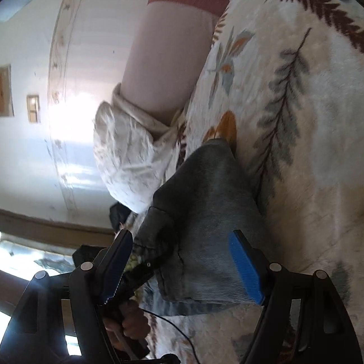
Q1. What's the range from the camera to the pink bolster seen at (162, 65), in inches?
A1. I'd estimate 14.4 inches.

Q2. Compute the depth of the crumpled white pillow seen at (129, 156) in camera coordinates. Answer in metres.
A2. Around 0.476 metres.

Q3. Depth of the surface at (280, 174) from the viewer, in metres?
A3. About 0.136 metres.

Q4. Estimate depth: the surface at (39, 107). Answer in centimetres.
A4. Roughly 58.9 centimetres.

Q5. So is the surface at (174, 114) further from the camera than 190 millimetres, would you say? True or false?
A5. True

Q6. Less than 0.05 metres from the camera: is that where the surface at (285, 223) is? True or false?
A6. False

